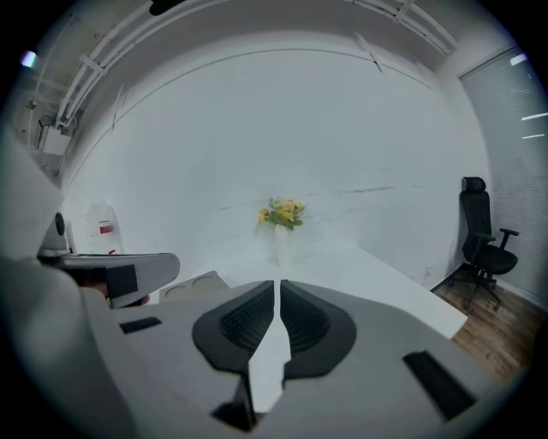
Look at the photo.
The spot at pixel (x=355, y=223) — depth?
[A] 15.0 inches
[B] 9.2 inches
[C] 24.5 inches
C
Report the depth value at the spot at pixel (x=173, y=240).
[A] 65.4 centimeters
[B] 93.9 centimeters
A
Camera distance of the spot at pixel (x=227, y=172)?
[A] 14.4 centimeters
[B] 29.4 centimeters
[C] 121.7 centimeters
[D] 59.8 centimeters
D
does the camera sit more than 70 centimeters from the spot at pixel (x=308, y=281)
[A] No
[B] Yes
A
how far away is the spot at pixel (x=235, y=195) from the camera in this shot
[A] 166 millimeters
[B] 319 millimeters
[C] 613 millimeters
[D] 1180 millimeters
C
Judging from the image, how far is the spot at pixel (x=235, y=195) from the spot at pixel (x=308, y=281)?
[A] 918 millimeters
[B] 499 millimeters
B
